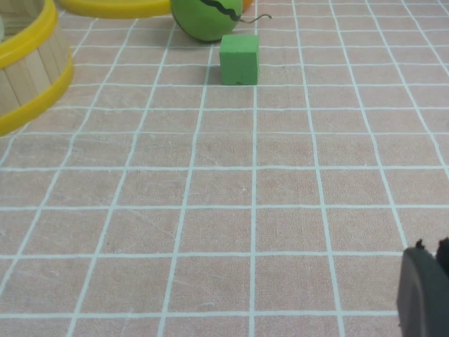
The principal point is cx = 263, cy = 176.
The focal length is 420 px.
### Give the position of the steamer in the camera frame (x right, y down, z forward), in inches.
[-7.9, -2.7, 13.2]

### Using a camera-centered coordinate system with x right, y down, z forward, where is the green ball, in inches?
[-2.3, -6.3, 16.9]

